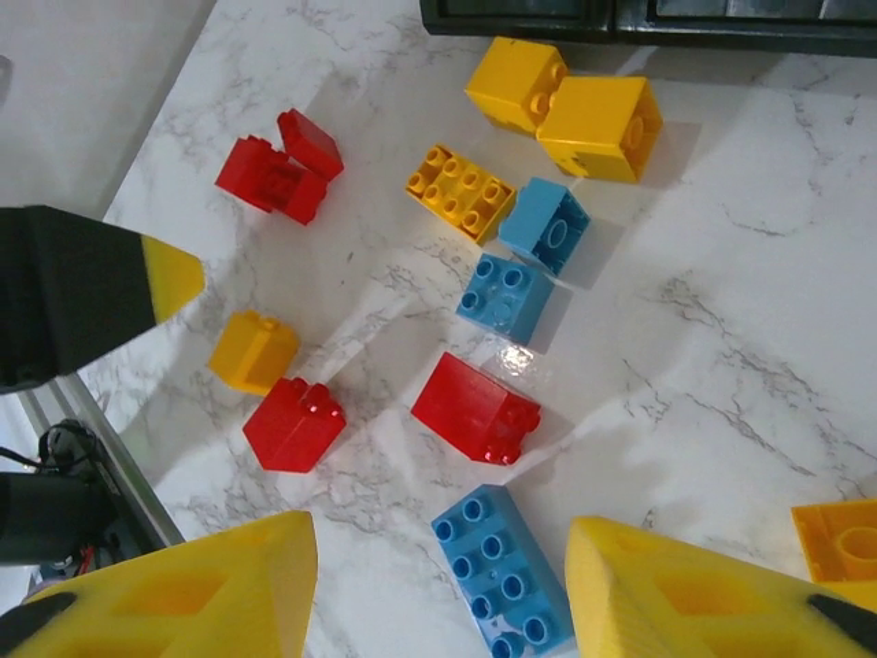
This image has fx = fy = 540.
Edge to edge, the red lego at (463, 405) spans 3.2cm.
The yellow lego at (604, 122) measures 5.4cm across.
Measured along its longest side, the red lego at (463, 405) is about 4.8cm.
